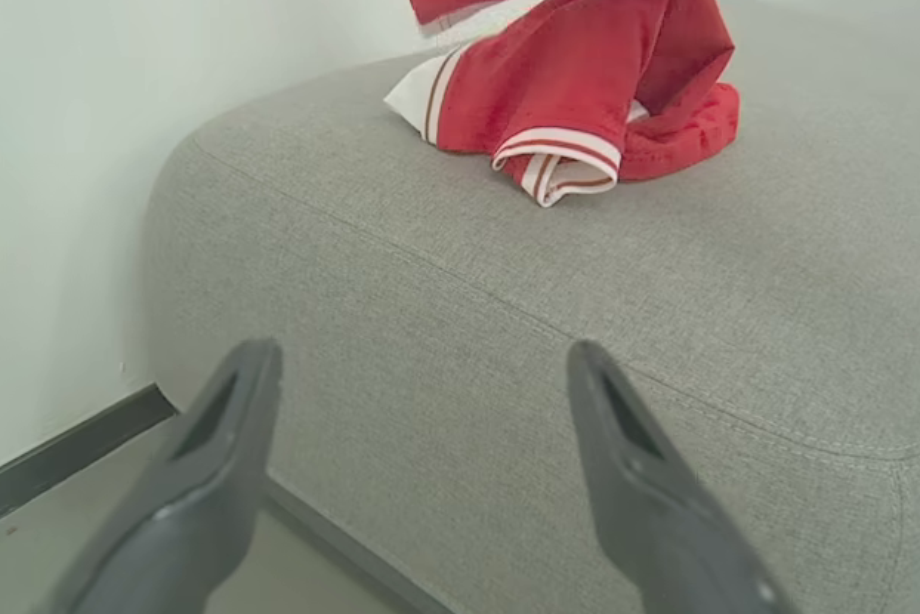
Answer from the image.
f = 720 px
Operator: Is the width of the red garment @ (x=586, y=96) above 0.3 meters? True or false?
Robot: False
